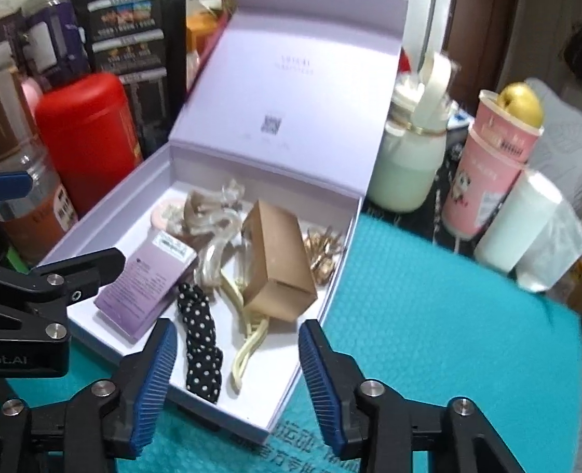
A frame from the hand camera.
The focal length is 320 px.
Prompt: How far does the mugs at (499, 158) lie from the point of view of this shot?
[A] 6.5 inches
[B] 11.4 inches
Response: B

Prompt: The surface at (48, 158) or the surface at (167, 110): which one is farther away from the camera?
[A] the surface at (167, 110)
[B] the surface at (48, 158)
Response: A

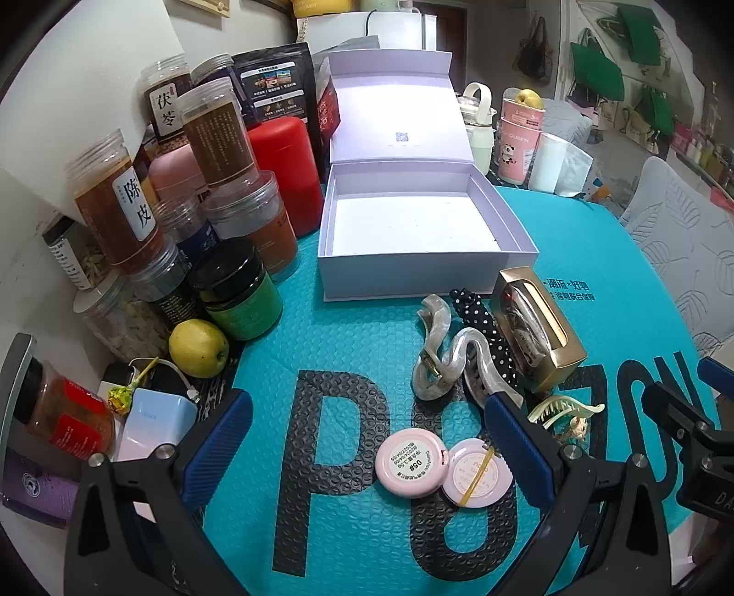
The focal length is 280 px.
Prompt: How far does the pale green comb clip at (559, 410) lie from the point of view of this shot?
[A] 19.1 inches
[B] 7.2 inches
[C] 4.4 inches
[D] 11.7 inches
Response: B

